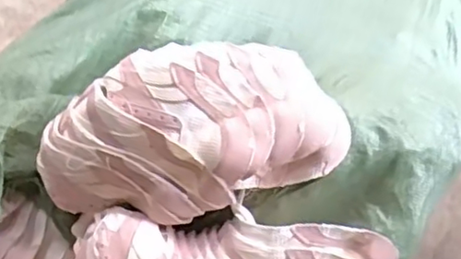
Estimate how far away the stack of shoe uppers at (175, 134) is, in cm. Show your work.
Opposite edges: (41, 179), (318, 83)
Actual size ≈ 36.1 cm
Apparent size = √((318 - 41)² + (179 - 83)²) = 293 px
Focal length ≈ 620 px
Depth = focal length · actual size / apparent size = 620 · 36.1 / 293 = 76.4 cm
